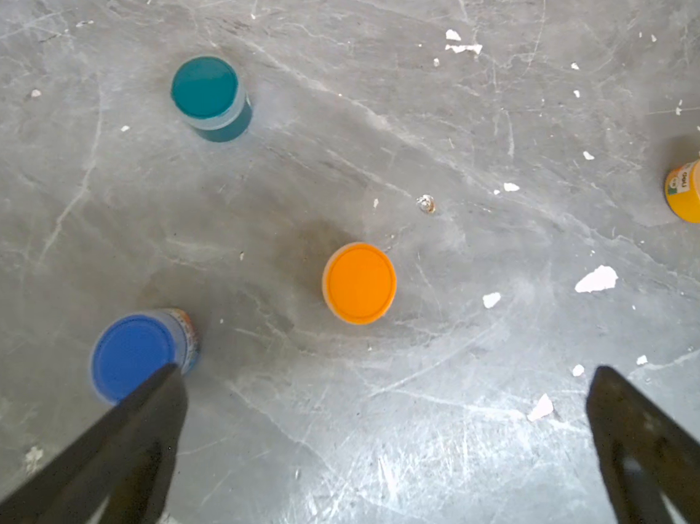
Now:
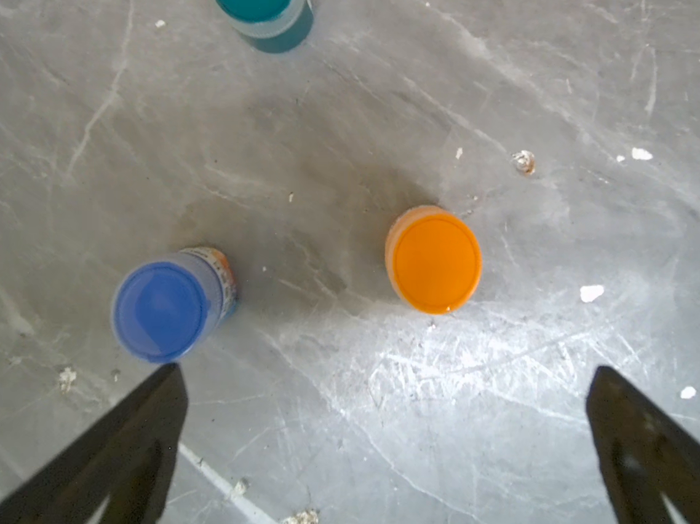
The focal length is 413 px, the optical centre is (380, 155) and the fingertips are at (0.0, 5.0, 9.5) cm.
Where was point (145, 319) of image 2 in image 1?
[119, 368]
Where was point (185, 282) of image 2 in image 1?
[155, 330]
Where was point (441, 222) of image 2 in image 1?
[362, 250]
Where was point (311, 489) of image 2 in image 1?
[275, 523]
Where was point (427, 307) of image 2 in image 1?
[357, 319]
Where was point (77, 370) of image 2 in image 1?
[44, 447]
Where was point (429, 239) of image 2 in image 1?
[354, 265]
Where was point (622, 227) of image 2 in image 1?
[506, 244]
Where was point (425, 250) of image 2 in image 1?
[351, 274]
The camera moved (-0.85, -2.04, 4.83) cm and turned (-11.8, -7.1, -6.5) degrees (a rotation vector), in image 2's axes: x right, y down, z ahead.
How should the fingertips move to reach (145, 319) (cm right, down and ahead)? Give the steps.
Match in image 1: (119, 368)
Lens distortion: small
Without the rotation = (119, 368) rotated by (11.8, 7.1, 6.5) degrees = (186, 236)
Shift in y = 236 - 319 = -83 px
Pixels from centre = 236 - 155 = 81 px
Depth = (focal length * move down - pixels from centre * move ahead) / shift = (413 * (-2.04) - 81 * 4.83) / (-83) = (-842.52 - 391.23) / (-83) = -1233.75 / (-83) = 14.9 cm
Right of the camera ~ -8.6 cm
Down from the camera ~ 5.5 cm
From the fingertips = (right, down, depth) - fingertips = (-8.6, 5.5, 14.9) - (0.0, 5.0, 9.5) = (-8.6, 0.5, 5.4) cm
Would closing now pinch that exact spot? no
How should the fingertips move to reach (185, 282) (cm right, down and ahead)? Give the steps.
Match in image 1: (155, 330)
Lens distortion: small
Without the rotation = (155, 330) rotated by (11.8, 7.1, 6.5) degrees = (216, 209)
Shift in y = 209 - 282 = -73 px
Pixels from centre = 209 - 155 = 54 px
Depth = (focal length * move down - pixels from centre * move ahead) / shift = (413 * (-2.04) - 54 * 4.83) / (-73) = (-842.52 - 260.82) / (-73) = -1103.34 / (-73) = 15.1 cm
Right of the camera ~ -7.2 cm
Down from the camera ~ 4.4 cm
From the fingertips = (right, down, depth) - fingertips = (-7.2, 4.4, 15.1) - (0.0, 5.0, 9.5) = (-7.2, -0.6, 5.6) cm
Would closing now pinch that exact spot? no
